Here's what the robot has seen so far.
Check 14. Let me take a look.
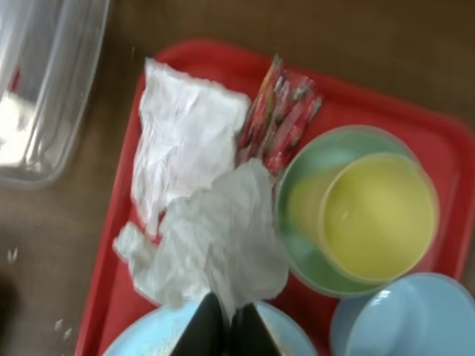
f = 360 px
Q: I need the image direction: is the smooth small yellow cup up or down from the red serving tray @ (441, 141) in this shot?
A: down
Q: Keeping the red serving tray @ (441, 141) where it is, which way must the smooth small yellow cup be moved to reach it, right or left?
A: right
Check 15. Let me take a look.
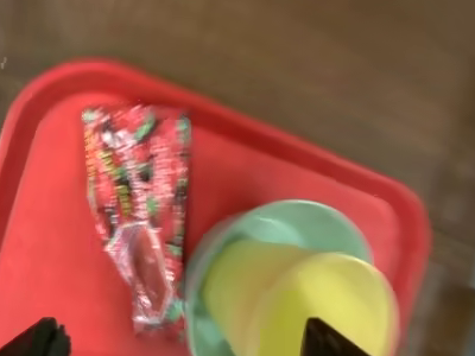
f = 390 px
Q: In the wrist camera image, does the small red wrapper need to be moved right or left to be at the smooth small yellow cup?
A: right
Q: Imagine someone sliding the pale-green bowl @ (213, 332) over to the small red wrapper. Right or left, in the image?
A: left
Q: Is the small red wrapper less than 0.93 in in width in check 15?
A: no
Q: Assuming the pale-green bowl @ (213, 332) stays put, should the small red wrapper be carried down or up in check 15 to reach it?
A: down
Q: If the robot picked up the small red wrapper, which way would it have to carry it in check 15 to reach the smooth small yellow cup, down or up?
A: down
